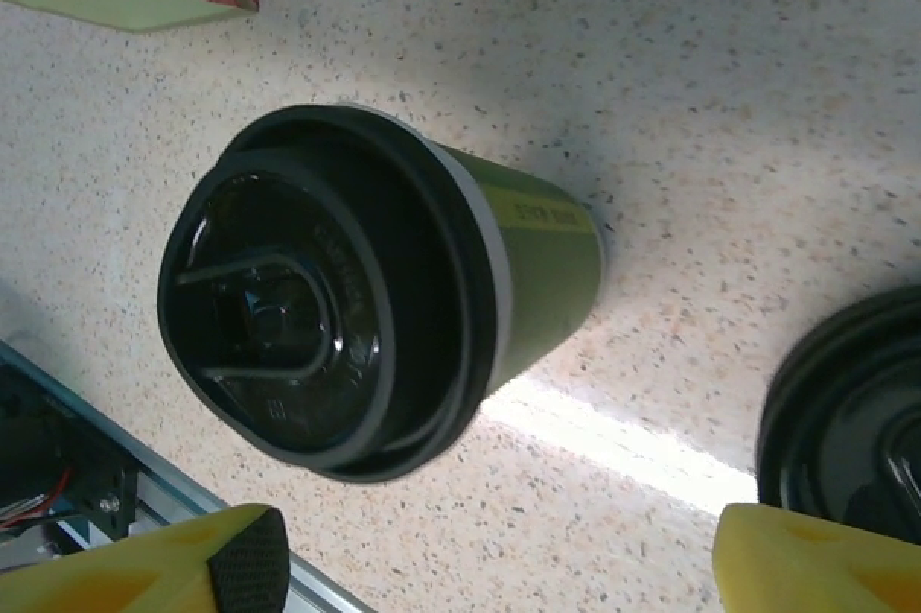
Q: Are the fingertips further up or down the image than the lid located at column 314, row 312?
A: In the image, the fingertips appear further down.
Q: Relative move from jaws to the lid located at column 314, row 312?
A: That's 1.5 inches to the left, 0.6 inches up and 1.8 inches forward.
